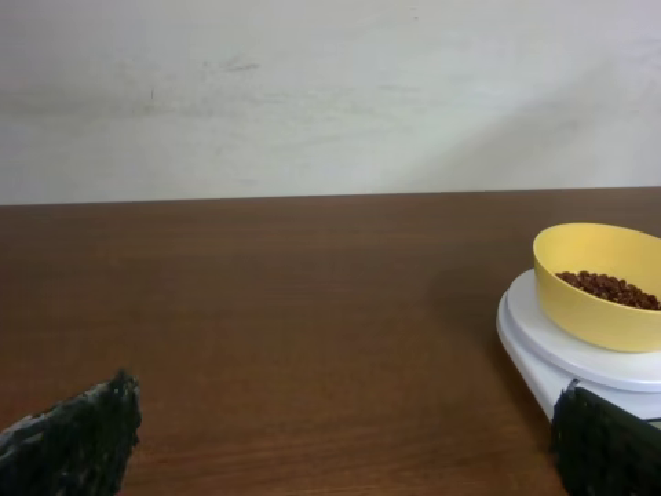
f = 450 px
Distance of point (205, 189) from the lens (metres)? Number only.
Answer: 0.614
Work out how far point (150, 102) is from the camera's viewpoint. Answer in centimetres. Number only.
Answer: 55.2
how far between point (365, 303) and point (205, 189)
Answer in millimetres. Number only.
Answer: 313
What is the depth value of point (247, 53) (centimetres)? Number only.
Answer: 53.3
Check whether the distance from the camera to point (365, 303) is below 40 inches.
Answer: Yes.
